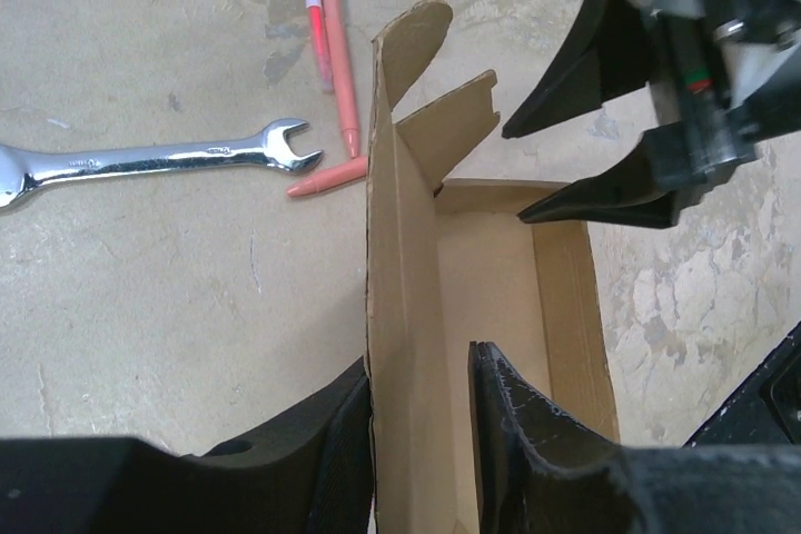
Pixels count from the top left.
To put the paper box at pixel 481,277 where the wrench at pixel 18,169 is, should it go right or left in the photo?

Left.

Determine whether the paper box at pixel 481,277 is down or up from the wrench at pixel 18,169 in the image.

Down.

